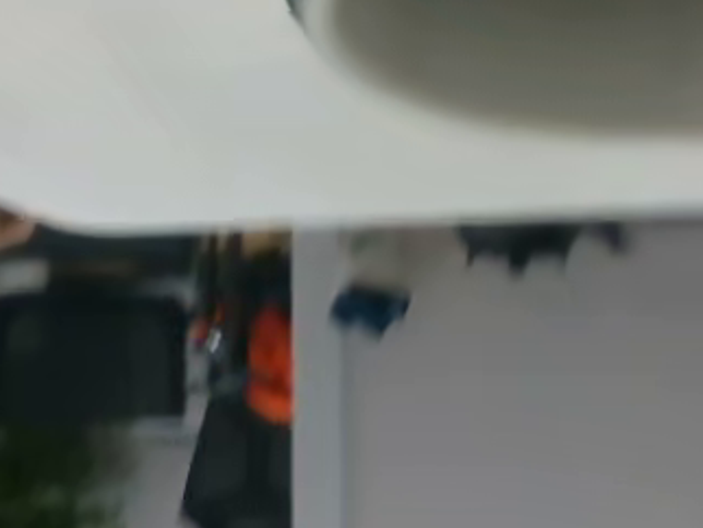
depth from camera for the spot at x=169, y=55
Answer in centimetres.
Answer:
41.3 cm
What distance separates the spot at x=167, y=398 from the camera? Answer in centimetres.
Answer:
286.8 cm
Depth to the plant located at x=5, y=496, please. Answer in centimetres.
Answer:
380.2 cm
Which is the more faraway one, the spot at x=584, y=199 or the spot at x=594, y=46?
Answer:
the spot at x=584, y=199
What is the distance between the plant located at x=5, y=496 and the spot at x=162, y=289, measured point to point? Answer in centimetres.
Answer:
120.5 cm
Checking: how far is the spot at x=162, y=289 from my camera right now? Answer in centimetres.
Answer:
292.0 cm
How far away does the spot at x=514, y=75 sit from the point where this was shot? Answer in centimetres.
Answer:
13.1 cm
